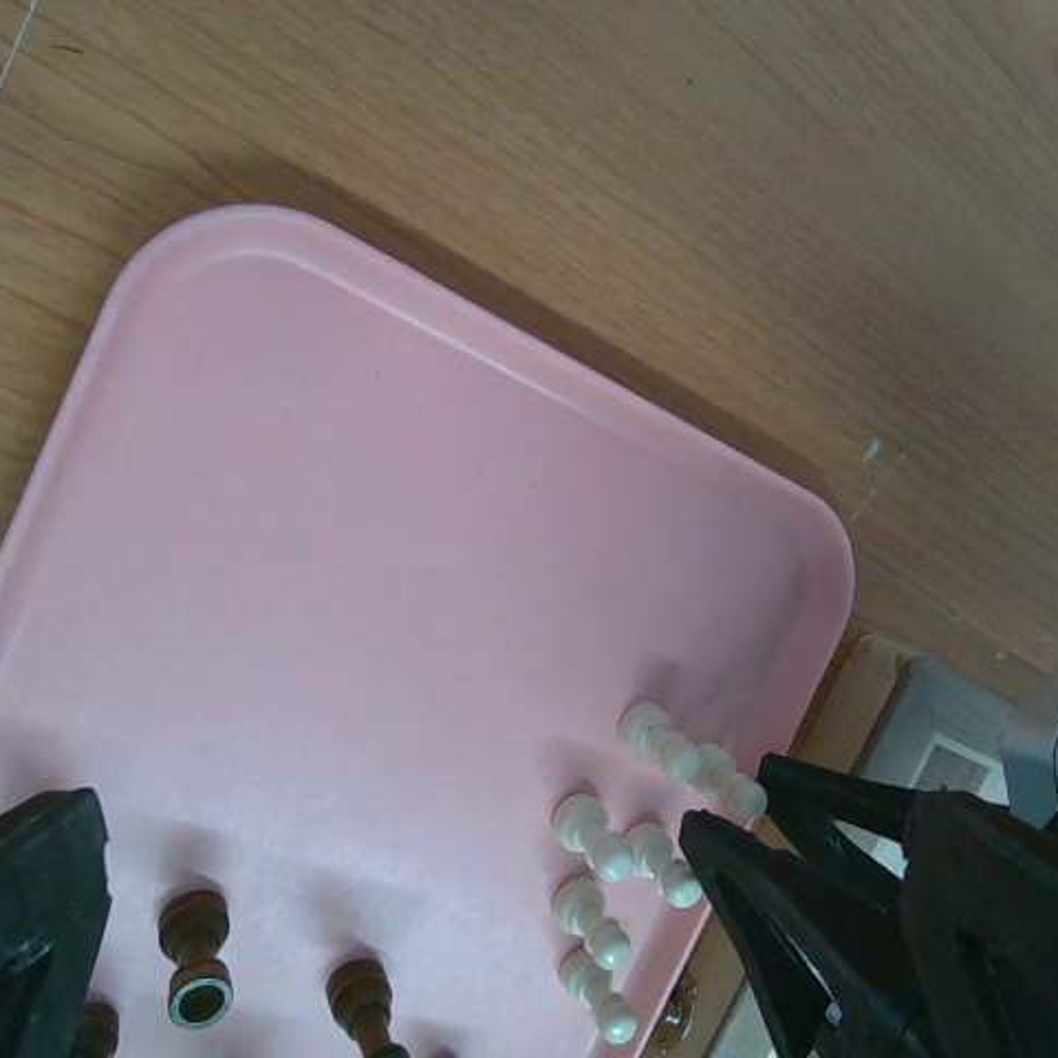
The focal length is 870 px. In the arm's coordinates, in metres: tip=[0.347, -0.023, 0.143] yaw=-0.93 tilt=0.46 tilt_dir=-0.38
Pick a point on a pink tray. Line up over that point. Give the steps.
Pink tray: pixel (347, 571)
Going straight down, the gripper lands at: (303, 577)
Gap right in the image ≈ 0.011 m
Gap up in the image ≈ 0.001 m
Image right, in the arm's axes = (cos(yaw), sin(yaw)) = (cos(-0.93), sin(-0.93)) = (0.598, -0.802)
Image up, in the arm's axes = (-sin(yaw), cos(yaw)) = (0.802, 0.598)
Move = gap right * image right + gap up * image up = 0.011 * (0.598, -0.802) + 0.001 * (0.802, 0.598) = (0.007, -0.008) m
New position = tip + move = (0.347, -0.023) + (0.007, -0.008) = (0.354, -0.031) m
Length of the move = sqrt(0.007^2 + (-0.008)^2) = 0.011 m
Lined up before the move (within 0.02 m)? 0.011 < 0.02, so yes
